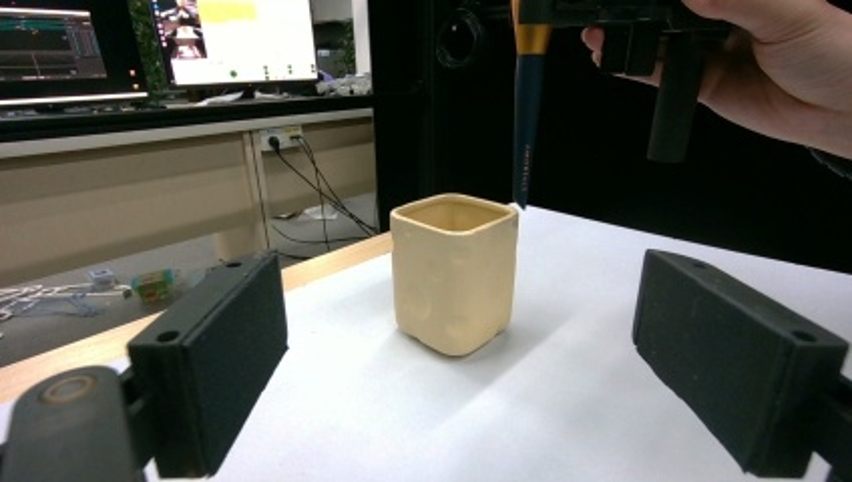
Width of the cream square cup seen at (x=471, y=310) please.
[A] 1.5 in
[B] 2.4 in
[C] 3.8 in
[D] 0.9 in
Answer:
[C] 3.8 in
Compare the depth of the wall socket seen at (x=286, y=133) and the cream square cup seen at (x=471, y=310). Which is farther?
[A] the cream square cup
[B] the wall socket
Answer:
[B] the wall socket
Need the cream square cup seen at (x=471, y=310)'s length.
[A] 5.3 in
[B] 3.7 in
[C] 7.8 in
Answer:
[A] 5.3 in
